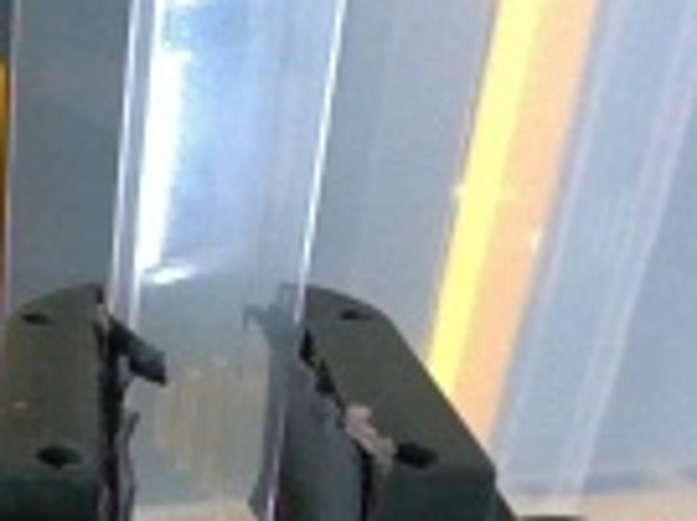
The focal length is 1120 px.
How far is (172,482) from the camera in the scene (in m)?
0.10

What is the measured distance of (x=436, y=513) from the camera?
0.08 metres

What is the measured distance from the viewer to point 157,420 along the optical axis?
0.305ft

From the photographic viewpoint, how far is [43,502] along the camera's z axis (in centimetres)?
7.3

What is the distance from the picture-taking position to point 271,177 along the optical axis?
0.09m

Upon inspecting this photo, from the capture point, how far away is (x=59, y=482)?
0.07 meters

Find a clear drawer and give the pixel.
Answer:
(203, 368)

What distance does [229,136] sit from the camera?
8.7 cm

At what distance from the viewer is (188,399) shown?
0.09 metres
